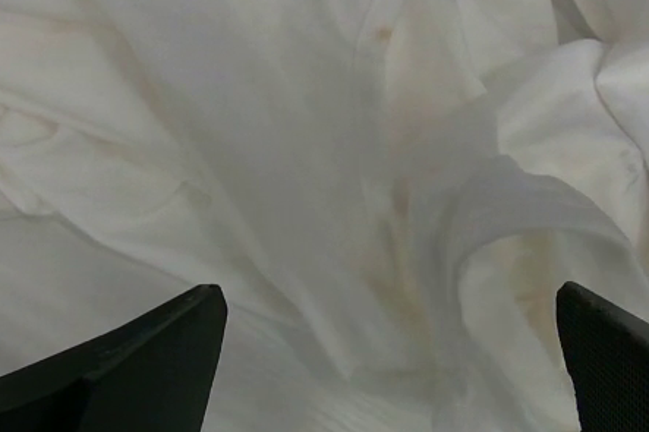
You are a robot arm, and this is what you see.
Input: Where is the white garment at <325, 95> left-right relative to the gripper fingers, and how far? (Unit: centimetres) No need to be exact. Write numbers in words.
Output: left two centimetres
Input: How much more must the gripper move forward for its fingers to be level with the white garment at <325, 95>? (Unit: centimetres) No need to be exact. Write numbers in words.
Output: seven centimetres
